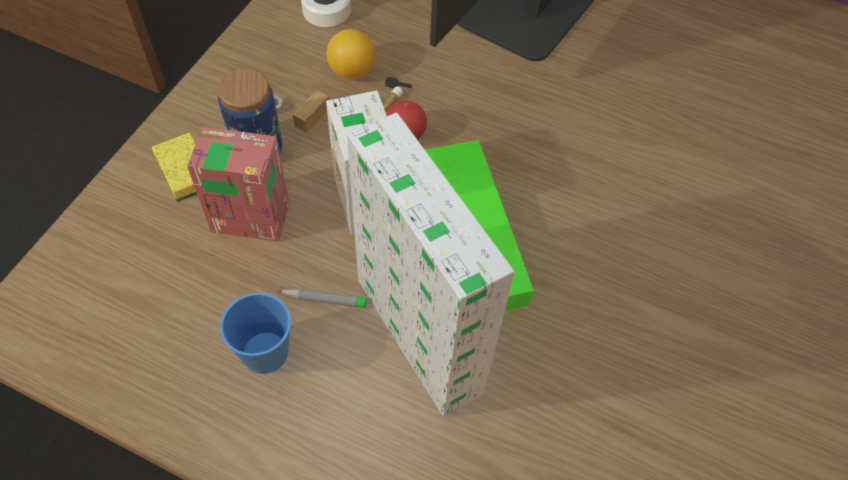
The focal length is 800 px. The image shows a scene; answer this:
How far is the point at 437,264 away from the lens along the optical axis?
0.714m

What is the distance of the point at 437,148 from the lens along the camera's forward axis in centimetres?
111.5

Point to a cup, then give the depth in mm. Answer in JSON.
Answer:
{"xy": [257, 331], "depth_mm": 991}

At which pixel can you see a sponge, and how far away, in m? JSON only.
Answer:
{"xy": [176, 163], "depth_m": 1.106}

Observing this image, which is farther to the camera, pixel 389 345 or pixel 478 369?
pixel 389 345

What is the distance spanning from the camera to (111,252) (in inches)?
41.61

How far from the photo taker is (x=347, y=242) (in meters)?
1.076

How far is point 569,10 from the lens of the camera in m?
1.316

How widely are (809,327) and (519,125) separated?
483mm

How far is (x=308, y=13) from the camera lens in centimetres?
127.6

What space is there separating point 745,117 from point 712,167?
11.9 cm

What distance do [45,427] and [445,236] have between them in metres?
1.441

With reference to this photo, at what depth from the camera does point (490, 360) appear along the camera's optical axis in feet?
2.875

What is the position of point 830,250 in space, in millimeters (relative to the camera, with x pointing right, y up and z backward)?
(556, -14, -1093)

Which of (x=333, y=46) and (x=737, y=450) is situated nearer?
(x=737, y=450)

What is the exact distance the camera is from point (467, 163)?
3.616 ft

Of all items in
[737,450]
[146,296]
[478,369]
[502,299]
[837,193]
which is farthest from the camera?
[837,193]

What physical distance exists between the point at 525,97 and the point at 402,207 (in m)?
0.544

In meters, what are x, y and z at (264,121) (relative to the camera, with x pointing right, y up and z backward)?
(-0.213, 0.158, -1.066)
